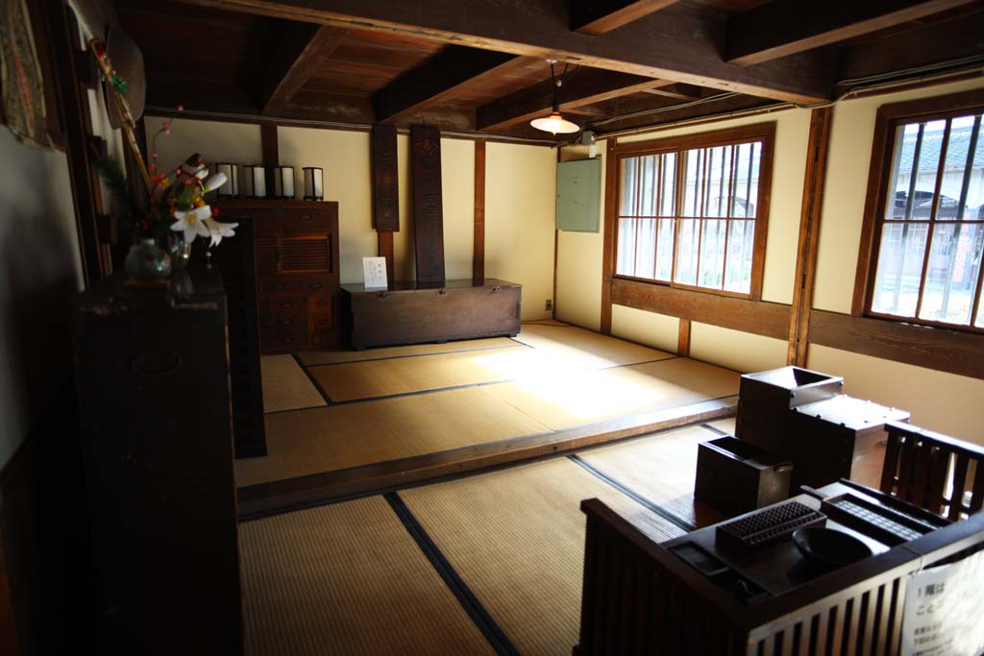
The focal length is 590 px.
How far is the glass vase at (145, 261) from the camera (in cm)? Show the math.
Endpoints: (124, 259), (171, 260)
Physical size ≈ 11.5 cm
Size in pixels = √((171 − 124)² + (260 − 259)²) = 47 px
Depth = focal length × physical size / size in pixels = 590 × 11.5 / 47 = 144.4 cm
